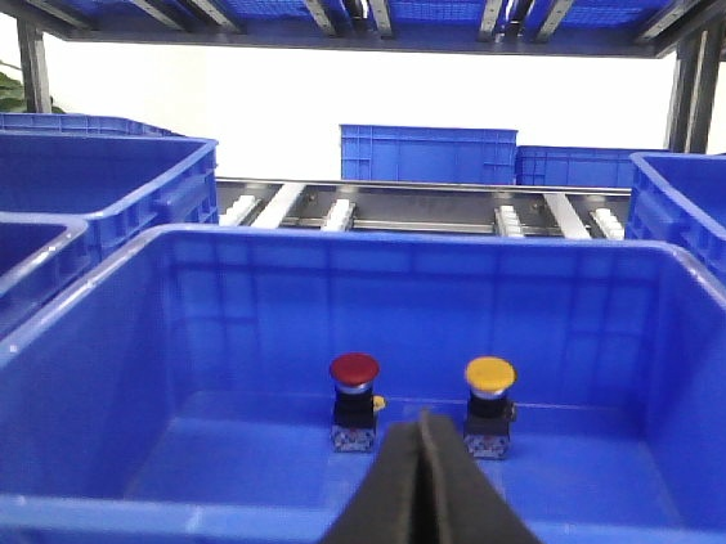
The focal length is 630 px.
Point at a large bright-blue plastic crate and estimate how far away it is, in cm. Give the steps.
Pixel: (376, 153)
Edge pixels: (342, 152), (514, 157)
Span in the image = sqrt((514 - 342)^2 + (157 - 152)^2) = 172 px
Physical span: about 41.9 cm
Distance = focal length * physical span / span in the image = 630 * 41.9 / 172 = 153.5 cm
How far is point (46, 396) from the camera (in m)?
0.363
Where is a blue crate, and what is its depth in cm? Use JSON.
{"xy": [685, 217], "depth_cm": 61.8}
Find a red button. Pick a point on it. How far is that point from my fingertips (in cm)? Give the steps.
Where the fingertips would meet: pixel (424, 467), depth: about 11.7 cm
Red button: pixel (355, 367), depth: about 49.1 cm
Ahead = object depth - fingertip depth = 49.1 - 11.7 = 37.4 cm
Right of the fingertips: about -4.3 cm
Down from the fingertips: about 2.5 cm
Total distance = sqrt(ahead^2 + right^2 + down^2) = sqrt(37.4^2 + (-4.3)^2 + 2.5^2) = 37.7 cm
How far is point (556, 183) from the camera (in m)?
1.889
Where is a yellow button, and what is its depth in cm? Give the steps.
Pixel: (491, 373)
Edge pixels: (465, 374), (515, 374)
Span in the image = 515 - 465 = 50 px
Physical span: about 3.8 cm
Distance = focal length * physical span / span in the image = 630 * 3.8 / 50 = 47.9 cm
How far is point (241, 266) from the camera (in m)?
0.526
